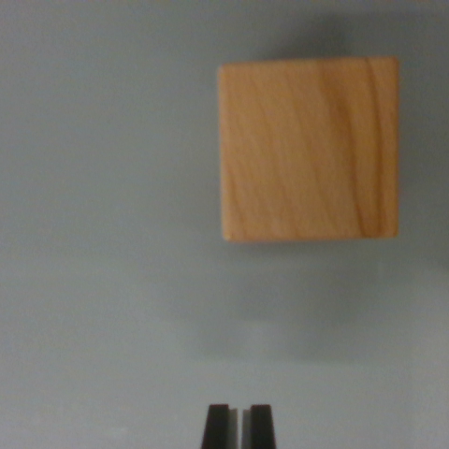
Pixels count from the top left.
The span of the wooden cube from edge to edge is 43 millimeters.
